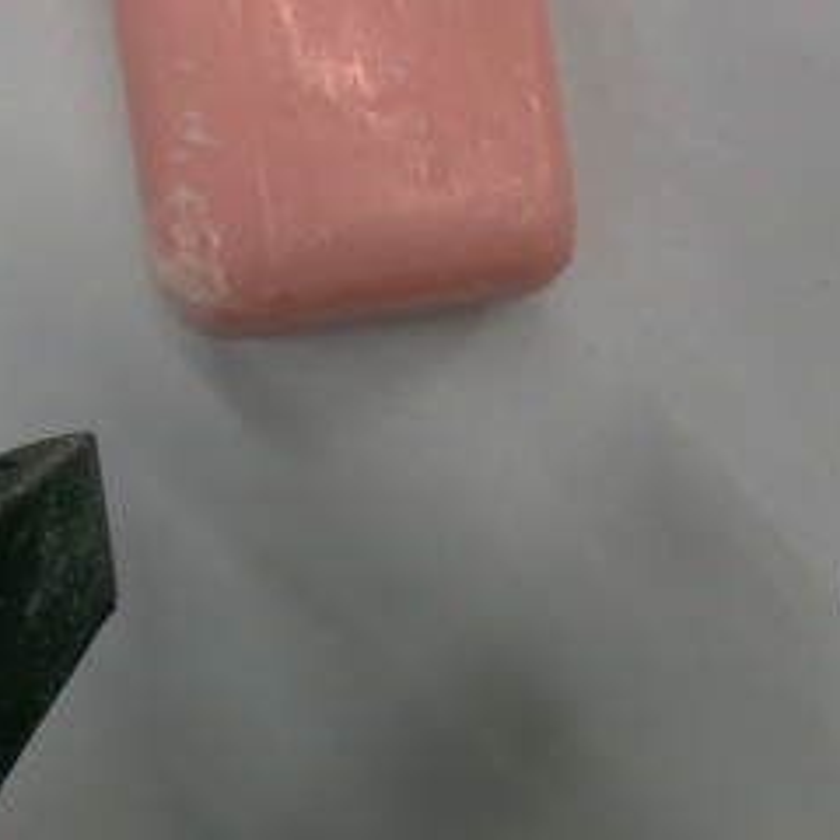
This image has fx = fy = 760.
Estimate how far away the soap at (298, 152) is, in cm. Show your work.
Actual span ≈ 5.0 cm
Edge pixels: (140, 175), (562, 114)
Span in the image = sqrt((562 - 140)^2 + (175 - 114)^2) = 426 px
Distance from the camera = focal length * actual span / span in the image = 760 * 5.0 / 426 = 8.9 cm
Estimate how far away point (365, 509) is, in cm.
11.7
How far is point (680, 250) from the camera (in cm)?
11.9
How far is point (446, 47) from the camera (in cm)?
8.8
